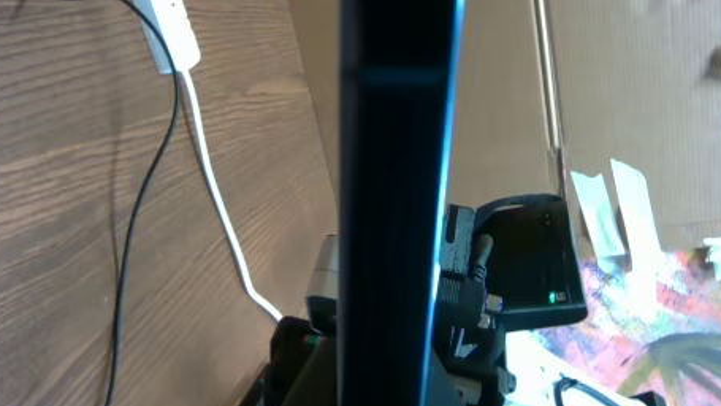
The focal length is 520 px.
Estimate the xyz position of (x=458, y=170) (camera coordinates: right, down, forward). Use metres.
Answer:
(0.190, -0.064, 1.000)

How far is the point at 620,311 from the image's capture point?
103.4 cm

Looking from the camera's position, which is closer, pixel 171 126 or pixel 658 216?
pixel 171 126

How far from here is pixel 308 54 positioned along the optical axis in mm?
991

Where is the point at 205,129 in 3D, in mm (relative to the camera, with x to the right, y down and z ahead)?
(-199, -95, 655)

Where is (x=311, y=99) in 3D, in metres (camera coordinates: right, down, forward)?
(-0.097, -0.205, 1.009)

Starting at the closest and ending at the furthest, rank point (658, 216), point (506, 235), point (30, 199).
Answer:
1. point (506, 235)
2. point (30, 199)
3. point (658, 216)

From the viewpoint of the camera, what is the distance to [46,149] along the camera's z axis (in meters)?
0.428

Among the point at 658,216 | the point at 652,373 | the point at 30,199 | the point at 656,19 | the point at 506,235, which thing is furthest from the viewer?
the point at 652,373

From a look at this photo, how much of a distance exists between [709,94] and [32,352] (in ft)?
3.305

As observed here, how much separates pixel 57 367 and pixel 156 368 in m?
0.118

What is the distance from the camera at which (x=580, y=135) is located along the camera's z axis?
92.8 cm

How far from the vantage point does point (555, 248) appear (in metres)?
0.255

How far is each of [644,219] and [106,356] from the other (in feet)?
2.980

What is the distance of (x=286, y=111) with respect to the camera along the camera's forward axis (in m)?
0.895

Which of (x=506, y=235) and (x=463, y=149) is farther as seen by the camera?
(x=463, y=149)

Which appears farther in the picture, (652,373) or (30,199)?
(652,373)

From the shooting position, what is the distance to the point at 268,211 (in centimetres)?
79.1

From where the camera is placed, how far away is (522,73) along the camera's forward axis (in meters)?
0.914

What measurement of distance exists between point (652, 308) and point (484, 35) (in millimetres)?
627

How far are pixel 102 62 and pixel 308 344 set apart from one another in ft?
1.360

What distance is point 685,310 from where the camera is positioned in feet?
3.294

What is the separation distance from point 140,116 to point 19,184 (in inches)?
6.44
